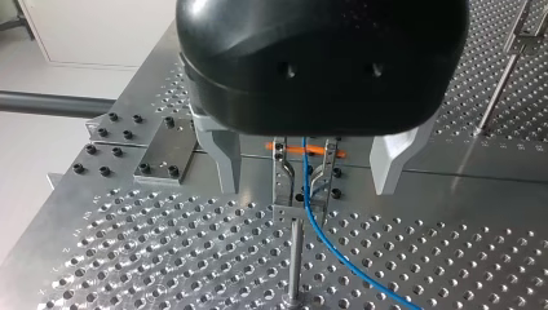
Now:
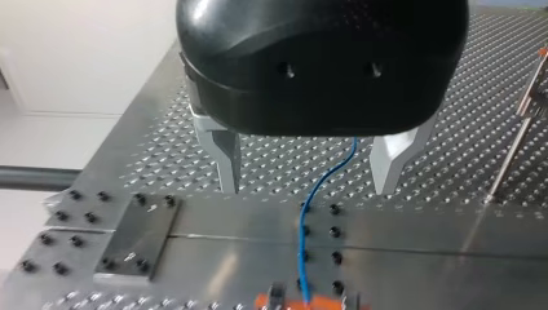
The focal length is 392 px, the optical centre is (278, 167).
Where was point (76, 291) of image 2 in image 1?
[120, 187]
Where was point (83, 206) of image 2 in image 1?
[120, 126]
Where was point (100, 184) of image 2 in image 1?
[134, 109]
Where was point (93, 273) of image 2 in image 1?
[133, 175]
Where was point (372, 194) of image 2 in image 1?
hidden
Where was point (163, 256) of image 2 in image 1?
[190, 166]
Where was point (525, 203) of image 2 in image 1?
[510, 136]
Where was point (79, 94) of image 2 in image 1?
[103, 47]
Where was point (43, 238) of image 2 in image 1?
[89, 148]
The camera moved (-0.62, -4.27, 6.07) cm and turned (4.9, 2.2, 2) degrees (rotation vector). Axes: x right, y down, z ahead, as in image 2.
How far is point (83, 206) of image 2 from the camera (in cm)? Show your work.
In image 1: (120, 126)
Lens distortion: small
With the camera's turn undone = (120, 126) rotated by (-4.9, -2.2, -2) degrees = (102, 165)
Shift in y = 165 - 206 = -41 px
Pixels from centre = 165 - 167 = -2 px
Depth = (focal length × move down - pixels from centre × move ahead) / shift = (392 × (-4.27) - (-2) × 6.07) / (-41) = (-1673.84 - (-12.14)) / (-41) = -1661.7 / (-41) = 40.5 cm
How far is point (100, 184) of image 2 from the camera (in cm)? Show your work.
In image 1: (134, 109)
Lens distortion: small
With the camera's turn undone = (134, 109) rotated by (-4.9, -2.2, -2) degrees = (117, 148)
Shift in y = 148 - 184 = -36 px
Pixels from centre = 148 - 167 = -19 px
Depth = (focal length × move down - pixels from centre × move ahead) / shift = (392 × (-4.27) - (-19) × 6.07) / (-36) = (-1673.84 - (-115.33)) / (-36) = -1558.51 / (-36) = 43.3 cm
